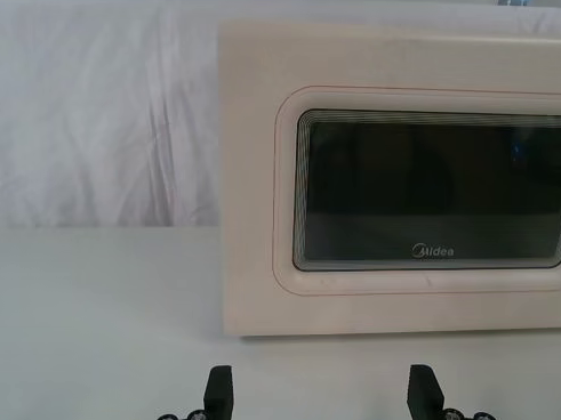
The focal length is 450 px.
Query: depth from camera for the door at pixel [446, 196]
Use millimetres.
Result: It's roughly 339 millimetres from the lens.
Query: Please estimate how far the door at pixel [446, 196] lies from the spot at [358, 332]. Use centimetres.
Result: Estimated: 13 centimetres.
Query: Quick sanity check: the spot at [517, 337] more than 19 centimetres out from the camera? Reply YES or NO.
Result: YES
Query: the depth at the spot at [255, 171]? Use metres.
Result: Roughly 0.31 metres from the viewpoint.
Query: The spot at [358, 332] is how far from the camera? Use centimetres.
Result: Its depth is about 37 centimetres.
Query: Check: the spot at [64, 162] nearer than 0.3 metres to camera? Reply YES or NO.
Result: NO
